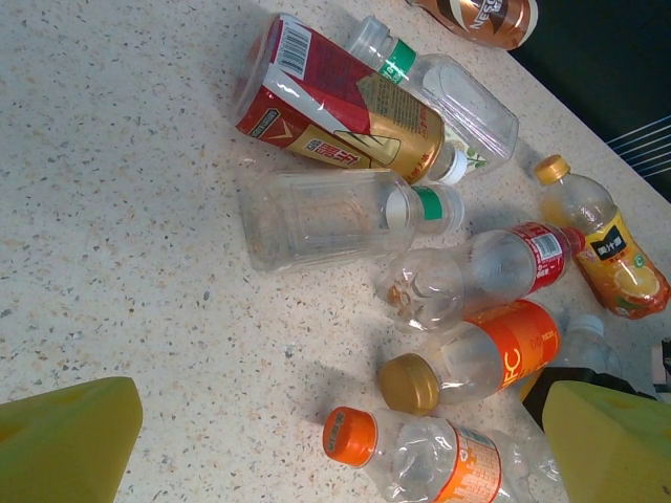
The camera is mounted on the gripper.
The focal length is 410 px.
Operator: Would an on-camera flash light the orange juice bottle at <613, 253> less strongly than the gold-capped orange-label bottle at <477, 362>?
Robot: yes
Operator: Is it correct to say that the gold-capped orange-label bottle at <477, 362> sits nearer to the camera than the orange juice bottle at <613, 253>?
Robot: yes
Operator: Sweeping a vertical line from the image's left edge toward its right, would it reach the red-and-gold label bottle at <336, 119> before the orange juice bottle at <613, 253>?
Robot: yes
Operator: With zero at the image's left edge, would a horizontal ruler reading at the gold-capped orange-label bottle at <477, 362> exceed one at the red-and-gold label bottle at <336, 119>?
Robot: yes
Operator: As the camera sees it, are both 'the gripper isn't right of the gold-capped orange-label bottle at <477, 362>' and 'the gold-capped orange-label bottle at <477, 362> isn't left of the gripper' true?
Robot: yes
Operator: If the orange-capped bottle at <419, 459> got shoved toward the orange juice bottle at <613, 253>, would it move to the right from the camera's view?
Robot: yes
